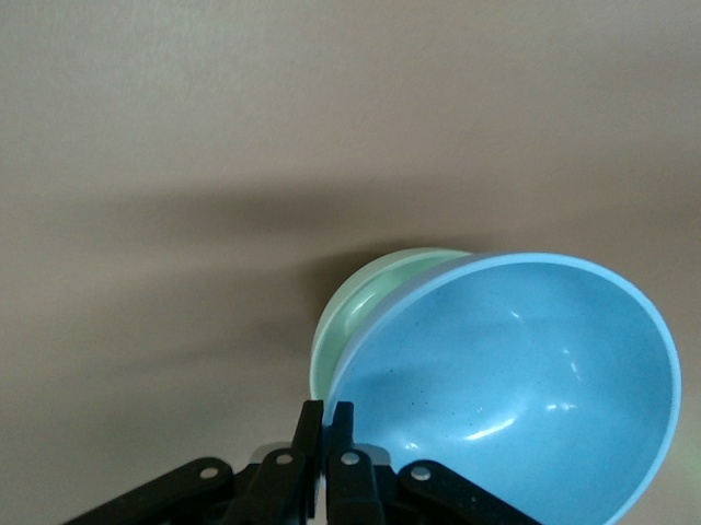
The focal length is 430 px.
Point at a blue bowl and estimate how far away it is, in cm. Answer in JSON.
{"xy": [521, 371], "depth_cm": 17.8}
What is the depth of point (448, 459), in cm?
17.6
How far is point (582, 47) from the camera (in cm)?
26.6
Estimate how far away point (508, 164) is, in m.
0.28
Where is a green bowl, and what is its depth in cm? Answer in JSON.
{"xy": [378, 278], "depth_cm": 21.6}
